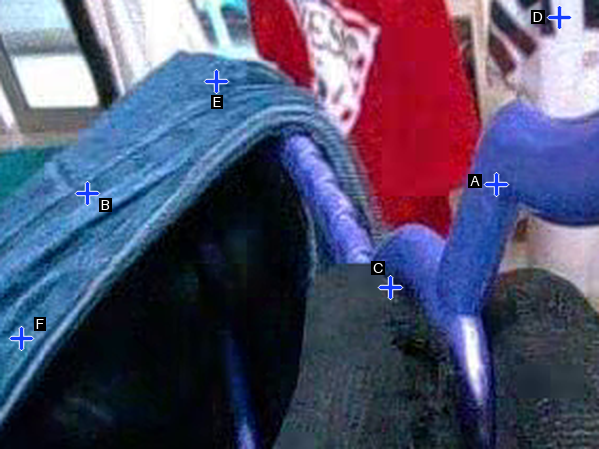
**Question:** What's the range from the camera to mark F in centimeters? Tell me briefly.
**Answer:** Looks like 14.7 centimeters.

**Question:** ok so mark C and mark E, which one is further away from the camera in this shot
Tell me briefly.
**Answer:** I'd go with mark E.

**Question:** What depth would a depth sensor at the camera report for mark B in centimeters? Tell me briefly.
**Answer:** I'd estimate 16.2 centimeters.

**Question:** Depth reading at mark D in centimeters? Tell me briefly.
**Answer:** I'd say 72.8 centimeters.

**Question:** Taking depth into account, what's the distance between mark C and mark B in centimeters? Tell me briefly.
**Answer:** Around 9.3 centimeters, point to point.

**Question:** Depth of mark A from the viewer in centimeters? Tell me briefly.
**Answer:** About 6.6 centimeters from the camera.

